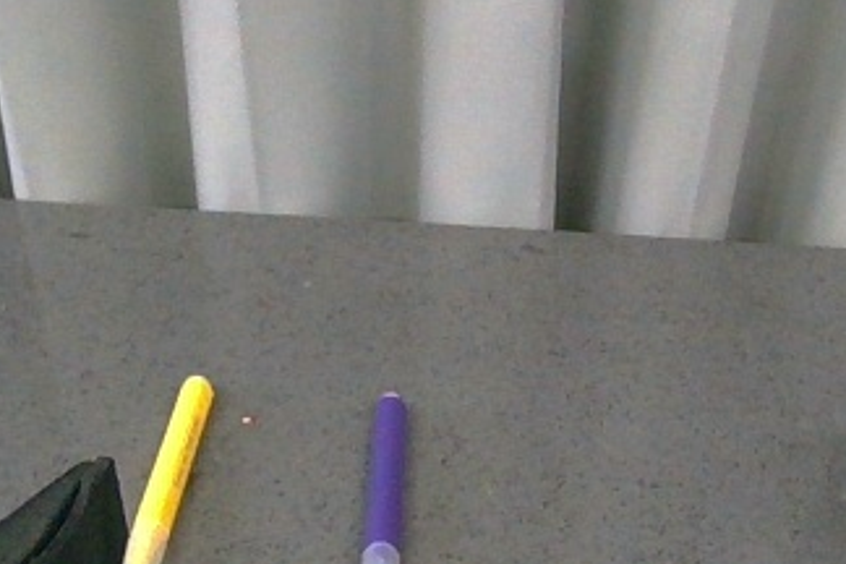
[request] How deep is the purple pen relative to the fingertips, in the gripper's pointing direction?
[reply] 29.9 cm
[request] how much left or right till im lined up with the purple pen
[reply] 3.0 cm left
